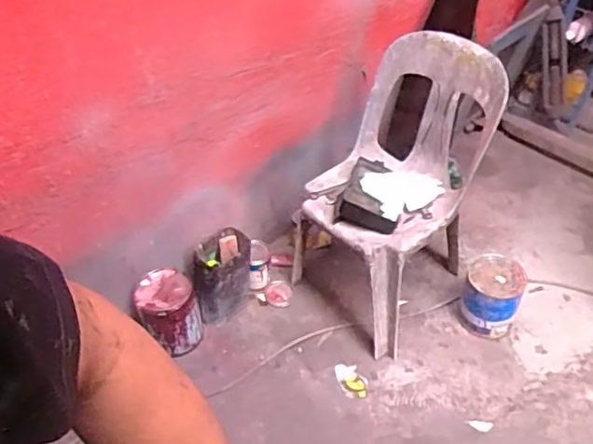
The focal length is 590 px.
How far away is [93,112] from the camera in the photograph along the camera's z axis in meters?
1.290

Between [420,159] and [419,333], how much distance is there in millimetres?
538

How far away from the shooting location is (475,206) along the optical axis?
7.215 feet

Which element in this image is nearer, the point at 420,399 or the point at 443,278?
the point at 420,399

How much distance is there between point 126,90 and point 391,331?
39.86 inches

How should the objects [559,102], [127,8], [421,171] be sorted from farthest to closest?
[559,102]
[421,171]
[127,8]

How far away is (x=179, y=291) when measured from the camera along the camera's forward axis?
1639 millimetres

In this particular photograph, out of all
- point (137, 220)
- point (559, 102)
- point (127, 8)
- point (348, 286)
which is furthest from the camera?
point (559, 102)

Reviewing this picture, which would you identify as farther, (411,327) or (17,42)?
(411,327)

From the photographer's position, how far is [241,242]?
176.3 centimetres

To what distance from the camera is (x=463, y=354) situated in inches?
69.78

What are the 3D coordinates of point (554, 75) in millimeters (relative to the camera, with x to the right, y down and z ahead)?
(1095, -624, 2490)

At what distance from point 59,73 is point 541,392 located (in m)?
1.477

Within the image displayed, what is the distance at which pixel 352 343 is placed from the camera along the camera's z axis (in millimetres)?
1800

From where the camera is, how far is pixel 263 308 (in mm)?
1908

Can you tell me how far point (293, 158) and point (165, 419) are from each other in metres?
1.542

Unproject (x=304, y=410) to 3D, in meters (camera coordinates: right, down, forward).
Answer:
(0.022, 0.519, 1.612)

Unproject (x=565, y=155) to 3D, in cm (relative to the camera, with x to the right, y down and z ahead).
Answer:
(110.2, -27.3, 240.2)

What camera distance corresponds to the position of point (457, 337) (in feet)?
5.980

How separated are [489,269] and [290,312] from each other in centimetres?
62.9

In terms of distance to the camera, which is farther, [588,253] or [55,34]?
[588,253]

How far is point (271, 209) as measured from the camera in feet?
6.625

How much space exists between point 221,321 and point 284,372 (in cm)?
26.5
